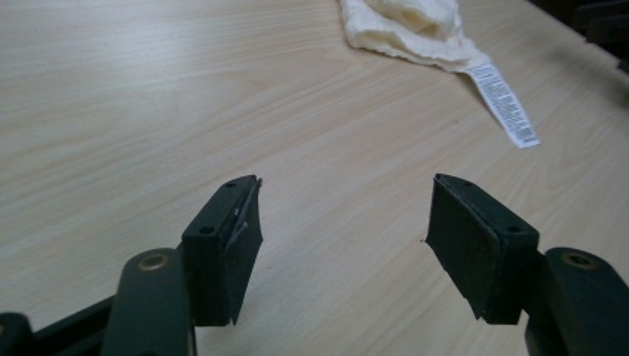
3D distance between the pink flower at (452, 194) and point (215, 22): No pink flower visible.
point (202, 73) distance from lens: 20 centimetres.
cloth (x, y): (405, 25)
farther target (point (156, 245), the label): The label.
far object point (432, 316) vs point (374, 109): Point (374, 109).
